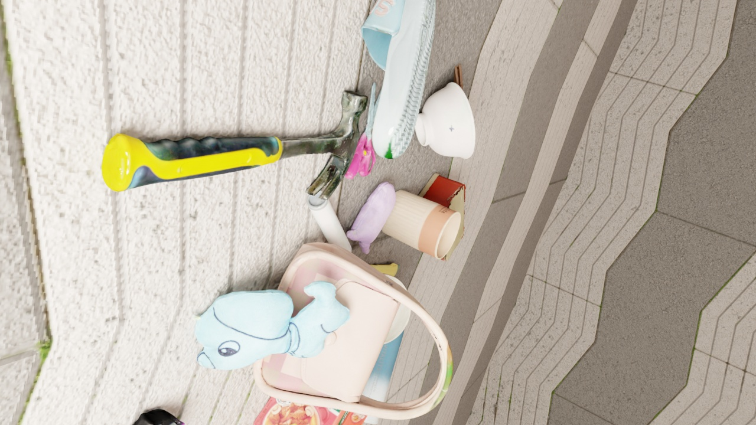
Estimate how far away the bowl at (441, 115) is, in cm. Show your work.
Opposite edges: (450, 81), (450, 157)
True span ≈ 11.4 cm
Apparent span = 157 − 81 = 76 px
Focal length ≈ 540 px
Distance = focal length × true span ÷ apparent span = 540 × 11.4 ÷ 76 = 81.0 cm
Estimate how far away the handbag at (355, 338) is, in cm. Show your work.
Opposite edges: (277, 288), (447, 341)
True span ≈ 21.7 cm
Apparent span = √((447 − 277)² + (341 − 288)²) = 178 px
Distance = focal length × true span ÷ apparent span = 540 × 21.7 ÷ 178 = 65.8 cm
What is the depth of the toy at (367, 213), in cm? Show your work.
Opposite edges: (391, 183), (357, 242)
True span ≈ 9.9 cm
Apparent span = √((391 − 357)² + (242 − 183)²) = 68 px
Distance = focal length × true span ÷ apparent span = 540 × 9.9 ÷ 68 = 78.6 cm
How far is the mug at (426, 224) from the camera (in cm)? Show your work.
Opposite edges: (390, 212), (455, 239)
True span ≈ 11.5 cm
Apparent span = √((455 − 390)² + (239 − 212)²) = 70 px
Distance = focal length × true span ÷ apparent span = 540 × 11.5 ÷ 70 = 88.7 cm
